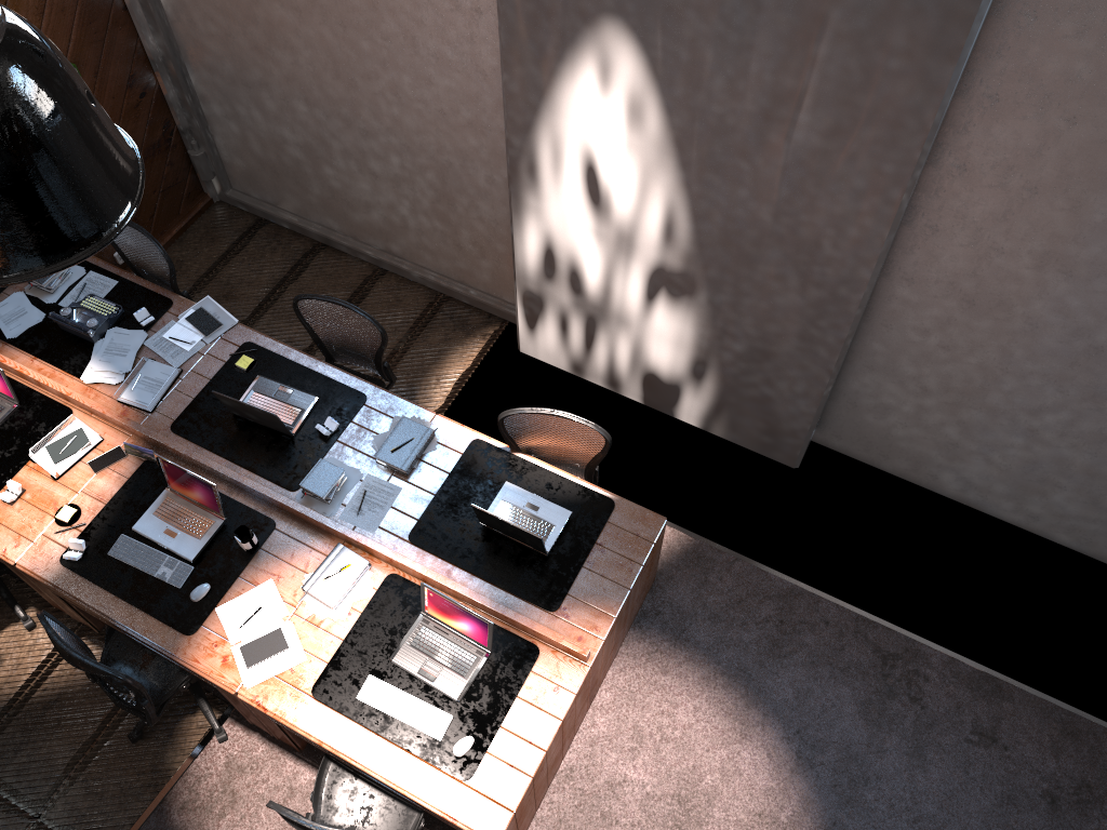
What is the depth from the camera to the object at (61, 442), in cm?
506.4
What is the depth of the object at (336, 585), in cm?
462.3
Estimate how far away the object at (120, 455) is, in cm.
502.1
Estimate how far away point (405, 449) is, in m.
5.04
